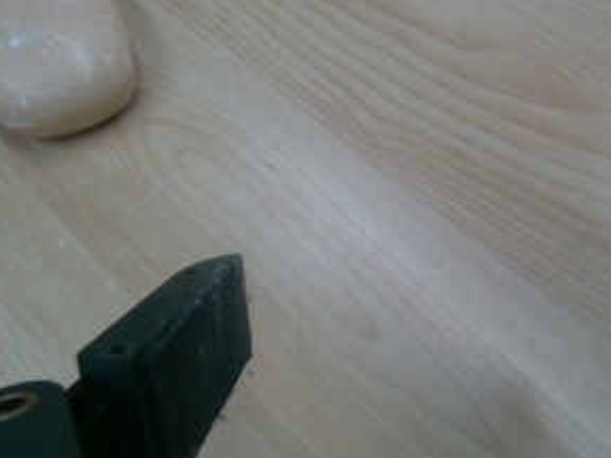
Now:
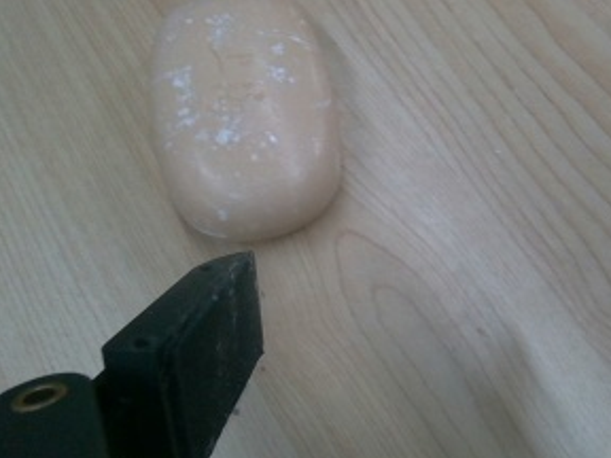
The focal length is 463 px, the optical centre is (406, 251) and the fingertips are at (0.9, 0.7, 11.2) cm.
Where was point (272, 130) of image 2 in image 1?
[59, 32]
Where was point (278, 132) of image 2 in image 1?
[65, 33]
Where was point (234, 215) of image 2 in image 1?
[34, 99]
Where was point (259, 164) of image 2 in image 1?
[49, 56]
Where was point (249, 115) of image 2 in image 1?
[37, 25]
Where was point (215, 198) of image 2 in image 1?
[13, 88]
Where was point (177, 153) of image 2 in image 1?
out of view
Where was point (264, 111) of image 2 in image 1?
[50, 21]
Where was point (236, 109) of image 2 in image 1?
[25, 23]
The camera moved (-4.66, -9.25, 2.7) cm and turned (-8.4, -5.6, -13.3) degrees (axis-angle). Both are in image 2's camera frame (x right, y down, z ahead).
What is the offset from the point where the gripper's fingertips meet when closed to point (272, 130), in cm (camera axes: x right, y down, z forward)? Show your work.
Match in image 1: (59, 32)
Lens distortion: small
Corrected for the turn = (59, 32) rotated by (8.4, 5.6, 13.3) degrees = (164, -114)
Shift in y = -114 − 130 = -244 px
Pixels from centre = -114 − 251 = -365 px
Depth = (focal length × move down − pixels from centre × move ahead) ÷ shift = (463 × (-9.25) − (-365) × 2.7) ÷ (-244) = (-4282.75 − (-985.5)) ÷ (-244) = -3297.25 ÷ (-244) = 13.5 cm
Right of the camera = (x − centre x) × depth ÷ focal length = (272 − 406) × 13.5 ÷ 463 = -3.9 cm
Down from the camera = (y − centre y) × depth ÷ focal length = (130 − 251) × 13.5 ÷ 463 = -3.5 cm
Offset = (right, down, depth) − fingertips = (-3.9, -3.5, 13.5) − (0.9, 0.7, 11.2) = (-4.8, -4.2, 2.3) cm
Between the fingers? no
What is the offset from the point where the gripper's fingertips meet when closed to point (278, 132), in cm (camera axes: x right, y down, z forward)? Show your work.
Match in image 1: (65, 33)
Lens distortion: small
Corrected for the turn = (65, 33) rotated by (8.4, 5.6, 13.3) degrees = (169, -112)
Shift in y = -112 − 132 = -244 px
Pixels from centre = -112 − 251 = -363 px
Depth = (focal length × move down − pixels from centre × move ahead) ÷ shift = (463 × (-9.25) − (-363) × 2.7) ÷ (-244) = (-4282.75 − (-980.1)) ÷ (-244) = -3302.65 ÷ (-244) = 13.5 cm
Right of the camera = (x − centre x) × depth ÷ focal length = (278 − 406) × 13.5 ÷ 463 = -3.7 cm
Down from the camera = (y − centre y) × depth ÷ focal length = (132 − 251) × 13.5 ÷ 463 = -3.5 cm
Offset = (right, down, depth) − fingertips = (-3.7, -3.5, 13.5) − (0.9, 0.7, 11.2) = (-4.6, -4.2, 2.3) cm
Between the fingers? no
